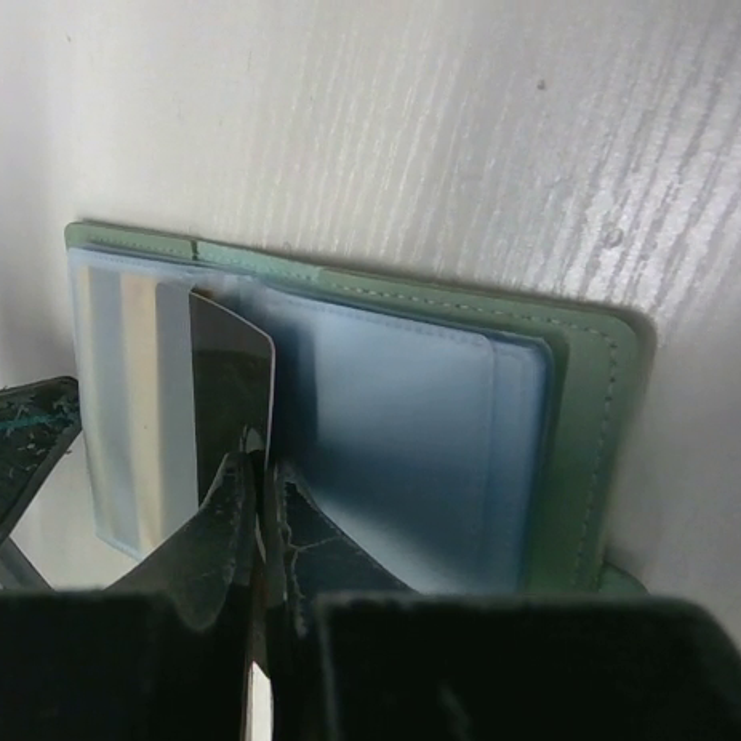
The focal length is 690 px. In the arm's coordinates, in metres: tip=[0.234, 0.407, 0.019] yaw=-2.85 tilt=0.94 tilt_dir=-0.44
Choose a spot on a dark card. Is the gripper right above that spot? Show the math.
Dark card: at (234, 373)
Going straight down, the gripper lands at: (303, 447)
Offset right in the picture ≈ -0.014 m
Offset up in the picture ≈ 0.017 m
Picture right, in the arm's axes = (cos(yaw), sin(yaw)) = (cos(-2.85), sin(-2.85)) = (-0.958, -0.287)
Picture up, in the arm's axes = (-sin(yaw), cos(yaw)) = (0.287, -0.958)
Move = offset right * picture right + offset up * picture up = -0.014 * (-0.958, -0.287) + 0.017 * (0.287, -0.958) = (0.018, -0.012) m
Goal = tip + move = (0.234, 0.407) + (0.018, -0.012) = (0.252, 0.395) m
Length of the move = sqrt(0.018^2 + (-0.012)^2) = 0.022 m
Lined up (within 0.02 m)? 0.022 >= 0.02, so no
